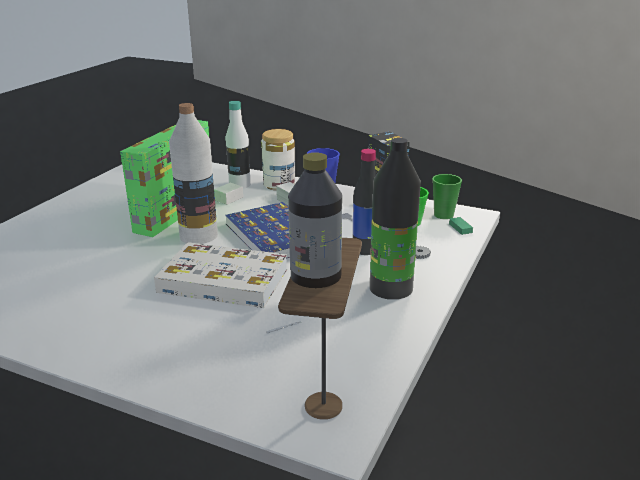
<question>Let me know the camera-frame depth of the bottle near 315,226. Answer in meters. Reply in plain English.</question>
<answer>The distance from the camera to the bottle near 315,226 comes out to 0.82 m.</answer>
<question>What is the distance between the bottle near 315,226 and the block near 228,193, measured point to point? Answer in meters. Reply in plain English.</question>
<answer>The straight-line distance between the bottle near 315,226 and the block near 228,193 is 0.90 m.</answer>
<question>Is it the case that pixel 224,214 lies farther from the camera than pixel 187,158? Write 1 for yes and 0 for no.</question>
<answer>1</answer>
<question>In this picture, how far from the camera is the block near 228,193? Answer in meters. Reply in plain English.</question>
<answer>The estimated depth of the block near 228,193 from the camera is 1.69 m.</answer>
